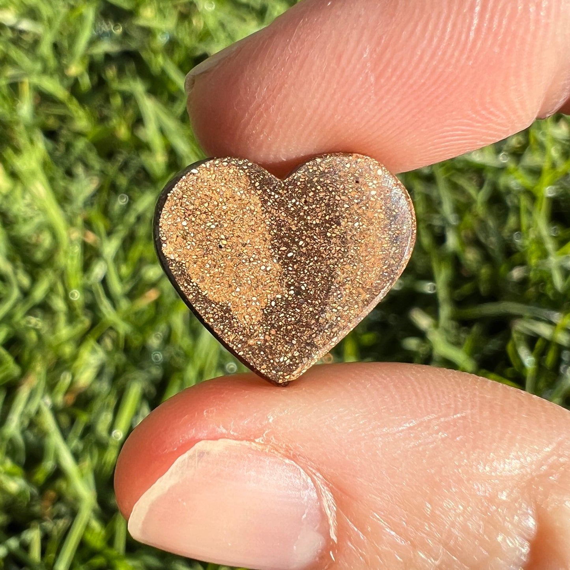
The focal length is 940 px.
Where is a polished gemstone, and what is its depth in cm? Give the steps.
Location: (284, 252)
Endpoints: (163, 266), (414, 238)
Apparent span = sqrt((414 - 163)^2 + (266 - 238)^2) = 253 px
Actual span ≈ 1.8 cm
Distance from the camera = focal length * actual span / apparent span = 940 * 1.8 / 253 = 6.7 cm
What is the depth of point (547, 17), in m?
0.067
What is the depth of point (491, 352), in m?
0.084
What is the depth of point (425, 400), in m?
0.065
